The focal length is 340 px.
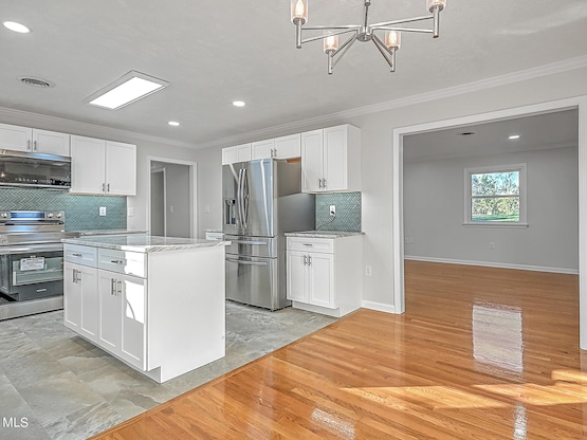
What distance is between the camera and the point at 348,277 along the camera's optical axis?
3.91 m

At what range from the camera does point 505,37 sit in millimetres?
2386

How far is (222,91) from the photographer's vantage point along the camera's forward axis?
3561mm

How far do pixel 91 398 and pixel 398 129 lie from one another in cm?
359

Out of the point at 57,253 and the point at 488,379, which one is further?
the point at 57,253

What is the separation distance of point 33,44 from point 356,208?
131 inches

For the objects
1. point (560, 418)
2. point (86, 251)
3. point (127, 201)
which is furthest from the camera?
point (127, 201)

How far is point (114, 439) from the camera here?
1772mm

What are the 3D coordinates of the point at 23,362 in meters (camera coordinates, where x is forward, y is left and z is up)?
(2.71, 2.02, -1.07)

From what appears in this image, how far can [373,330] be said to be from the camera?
10.9 feet

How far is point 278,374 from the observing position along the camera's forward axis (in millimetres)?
2425

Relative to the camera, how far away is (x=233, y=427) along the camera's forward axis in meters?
1.84

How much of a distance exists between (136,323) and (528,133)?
5.95 metres

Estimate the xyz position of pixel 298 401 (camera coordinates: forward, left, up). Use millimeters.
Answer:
(2082, -36, -1089)

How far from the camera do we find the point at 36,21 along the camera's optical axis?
2.28 m

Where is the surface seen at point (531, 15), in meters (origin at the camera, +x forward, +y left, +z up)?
(2.10, -1.51, 1.30)

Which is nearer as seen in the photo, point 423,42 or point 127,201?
point 423,42

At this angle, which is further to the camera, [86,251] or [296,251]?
[296,251]

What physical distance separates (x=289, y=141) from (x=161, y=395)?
10.3ft

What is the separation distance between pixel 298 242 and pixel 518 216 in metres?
5.17

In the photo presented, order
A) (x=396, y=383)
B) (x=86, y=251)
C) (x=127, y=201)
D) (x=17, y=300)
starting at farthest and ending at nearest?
(x=127, y=201) > (x=17, y=300) > (x=86, y=251) > (x=396, y=383)

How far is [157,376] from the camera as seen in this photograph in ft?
7.72

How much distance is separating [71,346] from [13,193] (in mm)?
2431
